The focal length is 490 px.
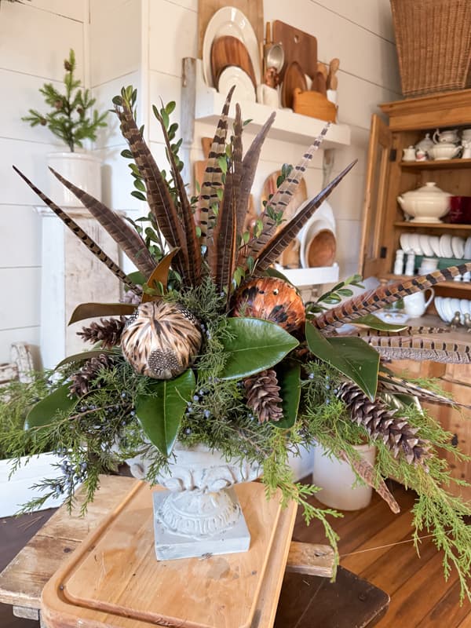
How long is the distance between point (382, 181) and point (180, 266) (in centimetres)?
202

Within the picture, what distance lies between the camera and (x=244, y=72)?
1.86 metres

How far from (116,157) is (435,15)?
155 centimetres

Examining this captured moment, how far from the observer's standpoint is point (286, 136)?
207 cm

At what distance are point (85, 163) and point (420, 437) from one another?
150cm

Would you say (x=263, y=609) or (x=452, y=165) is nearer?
(x=263, y=609)

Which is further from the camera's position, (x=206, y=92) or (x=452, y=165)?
(x=452, y=165)

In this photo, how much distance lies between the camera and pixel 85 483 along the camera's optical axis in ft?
2.02

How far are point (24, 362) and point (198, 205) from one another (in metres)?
1.29

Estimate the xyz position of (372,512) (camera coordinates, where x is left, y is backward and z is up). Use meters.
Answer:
(-0.60, -2.12, -0.87)

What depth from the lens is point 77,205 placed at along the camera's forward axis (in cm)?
170

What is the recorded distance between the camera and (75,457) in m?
0.60

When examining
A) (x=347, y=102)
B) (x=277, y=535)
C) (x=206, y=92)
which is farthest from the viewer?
(x=347, y=102)

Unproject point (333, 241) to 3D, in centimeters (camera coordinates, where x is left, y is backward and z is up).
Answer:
(-47, -235, 35)

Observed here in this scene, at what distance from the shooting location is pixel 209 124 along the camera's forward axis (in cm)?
184

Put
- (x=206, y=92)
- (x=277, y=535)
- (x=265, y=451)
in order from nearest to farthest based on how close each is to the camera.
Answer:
1. (x=265, y=451)
2. (x=277, y=535)
3. (x=206, y=92)

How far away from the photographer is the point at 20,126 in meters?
1.73

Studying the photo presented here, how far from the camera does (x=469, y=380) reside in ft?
6.58

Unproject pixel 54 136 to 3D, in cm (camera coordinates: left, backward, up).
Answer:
(67, -181, 66)

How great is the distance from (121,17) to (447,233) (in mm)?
1863

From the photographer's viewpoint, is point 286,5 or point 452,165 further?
point 452,165

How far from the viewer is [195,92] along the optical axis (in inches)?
68.4

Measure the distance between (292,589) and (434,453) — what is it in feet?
1.62
